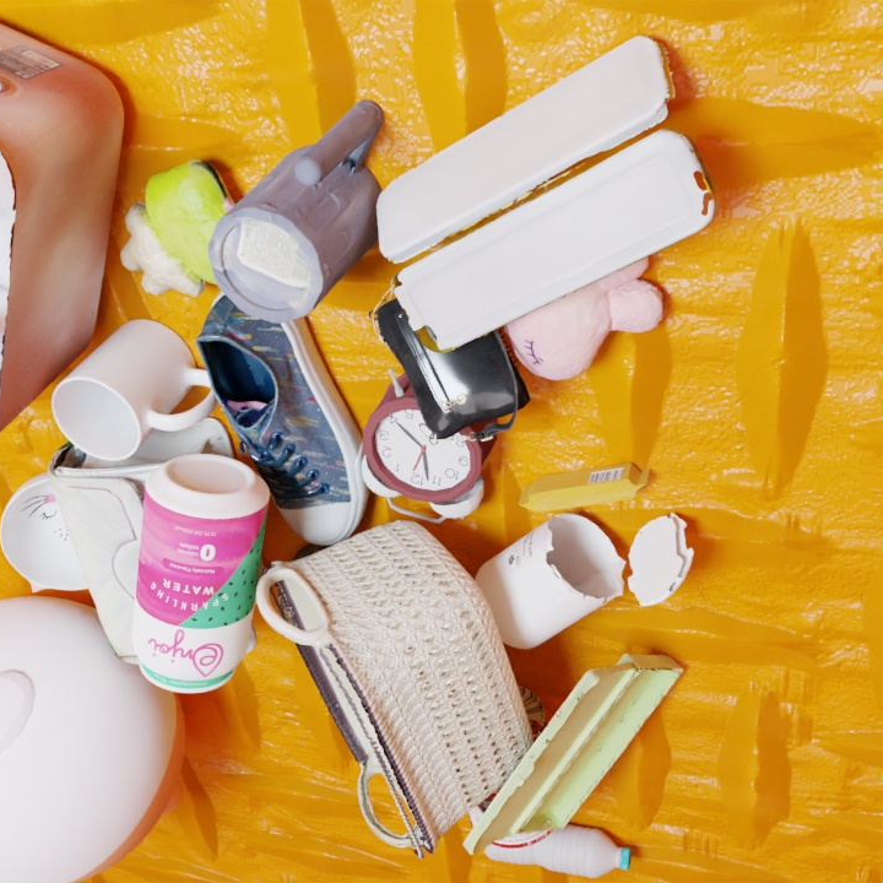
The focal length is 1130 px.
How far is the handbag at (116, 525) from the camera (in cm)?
93.2
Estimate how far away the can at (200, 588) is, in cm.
83.7
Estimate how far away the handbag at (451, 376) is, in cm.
75.7
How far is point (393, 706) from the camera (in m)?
0.792
